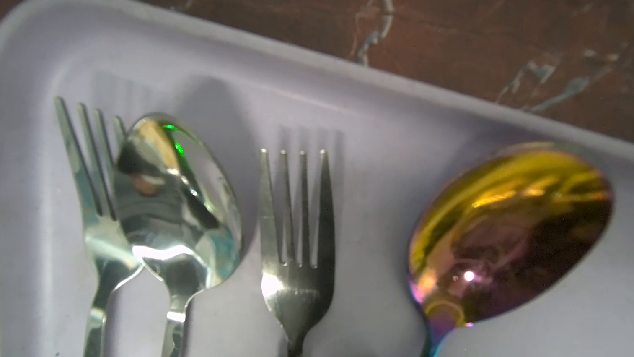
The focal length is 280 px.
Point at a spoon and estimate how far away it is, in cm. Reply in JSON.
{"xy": [518, 218], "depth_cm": 6.2}
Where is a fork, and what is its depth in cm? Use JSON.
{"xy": [108, 248], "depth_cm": 9.3}
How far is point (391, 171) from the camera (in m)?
0.080
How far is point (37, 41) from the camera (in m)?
0.075
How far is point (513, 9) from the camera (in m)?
0.071
